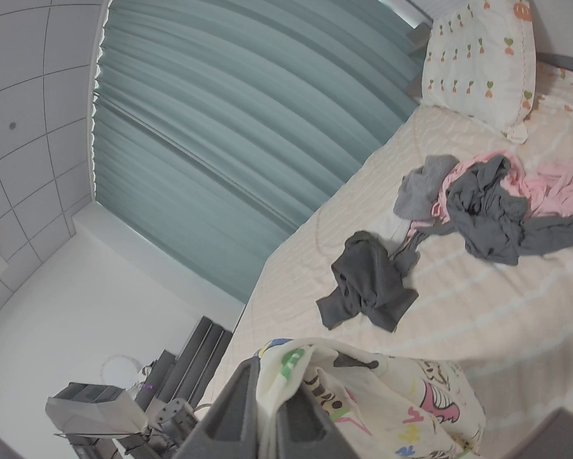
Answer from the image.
### Depth order question: does point [318, 121] come after point [442, 312] going away from the camera?
yes

### Identify the one closer to the camera: point [399, 311] or point [78, 154]. Reply in plain English.
Closer: point [399, 311]

### Depth ordering question: point [365, 229] in front of point [79, 203] relative to the camera?
yes

### distance from camera to point [365, 192]? In inches, please. Reply in plain English.
37.4 inches or so.

### So how far is point [442, 312] from point [365, 192]? In inches, please. Reply in plain English.
I get 27.6 inches.

